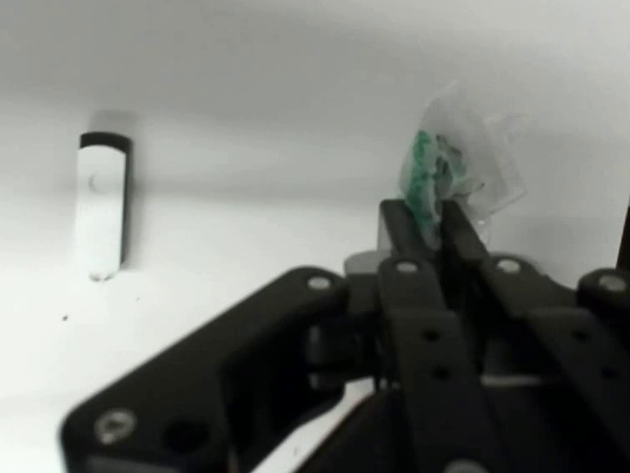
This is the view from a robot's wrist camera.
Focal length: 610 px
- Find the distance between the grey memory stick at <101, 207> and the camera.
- It's 0.235 m away.
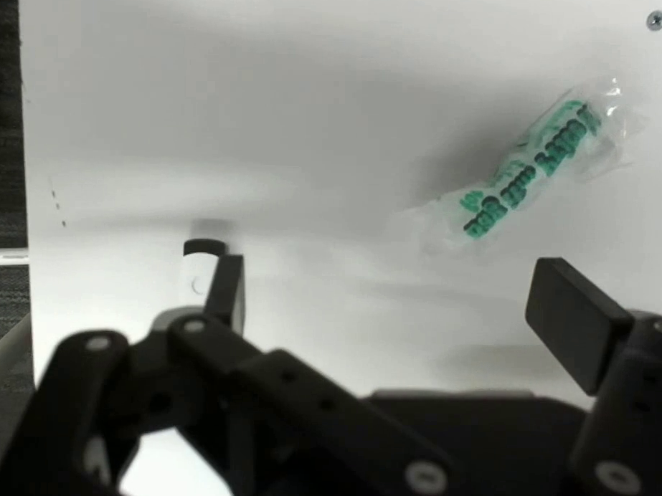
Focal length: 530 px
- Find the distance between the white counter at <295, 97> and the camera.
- It's 0.216 m away.
